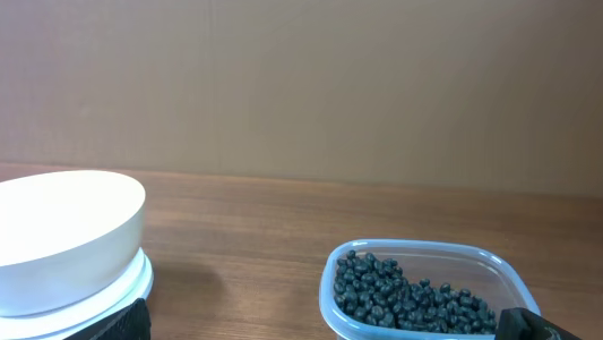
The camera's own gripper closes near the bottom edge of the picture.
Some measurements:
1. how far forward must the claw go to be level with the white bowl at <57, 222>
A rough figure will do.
Estimated 25 centimeters.
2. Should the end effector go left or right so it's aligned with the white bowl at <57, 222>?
Easy: left.
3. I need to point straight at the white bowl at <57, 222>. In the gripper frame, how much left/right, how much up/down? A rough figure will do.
Go 28 centimeters to the left and 11 centimeters down.
